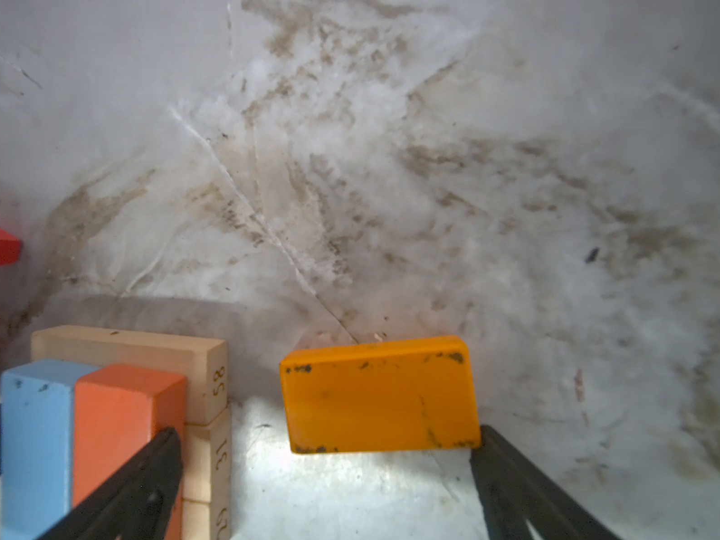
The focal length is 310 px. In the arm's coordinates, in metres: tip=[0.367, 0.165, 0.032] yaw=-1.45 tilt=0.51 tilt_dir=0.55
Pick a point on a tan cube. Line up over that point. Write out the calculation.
Tan cube: pixel (205, 444)
Going straight down, the gripper lands at: (324, 443)
Error right in the image ≈ -0.042 m
Error up in the image ≈ -0.005 m
Image right, in the arm's axes = (cos(yaw), sin(yaw)) = (cos(-1.45), sin(-1.45)) = (0.121, -0.993)
Image up, in the arm's axes = (-sin(yaw), cos(yaw)) = (0.993, 0.121)
Move = error right × image right + error up × image up = -0.042 × (0.121, -0.993) + (-0.005) × (0.993, 0.121) = (-0.010, 0.041) m
New position = tip + move = (0.367, 0.165) + (-0.010, 0.041) = (0.357, 0.206) m
Length of the move = √((-0.010)² + 0.041²) = 0.042 m
Lined up before the move (within 0.02 m)? 0.042 ≥ 0.02, so no
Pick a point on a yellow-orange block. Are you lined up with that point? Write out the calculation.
Yellow-orange block: pixel (377, 397)
Going straight down, the gripper lands at: (324, 443)
Error right in the image ≈ 0.016 m
Error up in the image ≈ 0.016 m
Image right, in the arm's axes = (cos(yaw), sin(yaw)) = (cos(-1.45), sin(-1.45)) = (0.121, -0.993)
Image up, in the arm's axes = (-sin(yaw), cos(yaw)) = (0.993, 0.121)
Move = error right × image right + error up × image up = 0.016 × (0.121, -0.993) + 0.016 × (0.993, 0.121) = (0.018, -0.014) m
New position = tip + move = (0.367, 0.165) + (0.018, -0.014) = (0.385, 0.151) m
Length of the move = √(0.018² + (-0.014)²) = 0.023 m
Lined up (within 0.02 m)? 0.023 ≥ 0.02, so no
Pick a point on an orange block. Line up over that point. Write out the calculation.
Orange block: pixel (130, 400)
Going straight down, the gripper lands at: (324, 443)
Error right in the image ≈ -0.056 m
Error up in the image ≈ 0.014 m
Image right, in the arm's axes = (cos(yaw), sin(yaw)) = (cos(-1.45), sin(-1.45)) = (0.121, -0.993)
Image up, in the arm's axes = (-sin(yaw), cos(yaw)) = (0.993, 0.121)
Move = error right × image right + error up × image up = -0.056 × (0.121, -0.993) + 0.014 × (0.993, 0.121) = (0.007, 0.057) m
New position = tip + move = (0.367, 0.165) + (0.007, 0.057) = (0.374, 0.222) m
Length of the move = √(0.007² + 0.057²) = 0.057 m
Lined up before the move (within 0.02 m)? 0.057 ≥ 0.02, so no
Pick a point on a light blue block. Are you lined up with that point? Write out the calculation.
Light blue block: pixel (40, 383)
Going straight down, the gripper lands at: (324, 443)
Error right in the image ≈ -0.090 m
Error up in the image ≈ 0.017 m
Image right, in the arm's axes = (cos(yaw), sin(yaw)) = (cos(-1.45), sin(-1.45)) = (0.121, -0.993)
Image up, in the arm's axes = (-sin(yaw), cos(yaw)) = (0.993, 0.121)
Move = error right × image right + error up × image up = -0.090 × (0.121, -0.993) + 0.017 × (0.993, 0.121) = (0.006, 0.091) m
New position = tip + move = (0.367, 0.165) + (0.006, 0.091) = (0.373, 0.256) m
Length of the move = √(0.006² + 0.091²) = 0.091 m
Lined up (within 0.02 m)? 0.091 ≥ 0.02, so no
